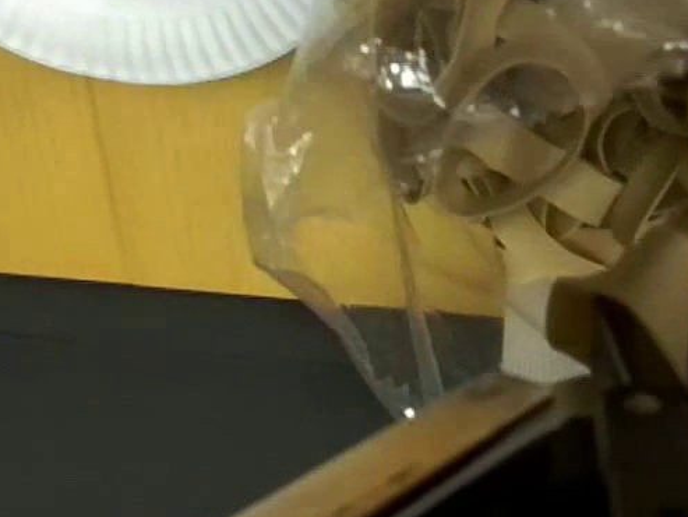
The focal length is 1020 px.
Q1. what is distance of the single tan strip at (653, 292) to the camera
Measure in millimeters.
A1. 157

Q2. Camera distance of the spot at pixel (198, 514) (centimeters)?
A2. 55.2

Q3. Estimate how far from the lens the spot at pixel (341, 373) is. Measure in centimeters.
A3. 59.1

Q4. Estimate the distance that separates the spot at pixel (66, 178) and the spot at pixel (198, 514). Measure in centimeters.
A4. 18.6

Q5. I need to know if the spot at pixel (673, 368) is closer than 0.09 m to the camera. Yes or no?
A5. No.

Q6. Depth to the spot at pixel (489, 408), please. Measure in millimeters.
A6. 121

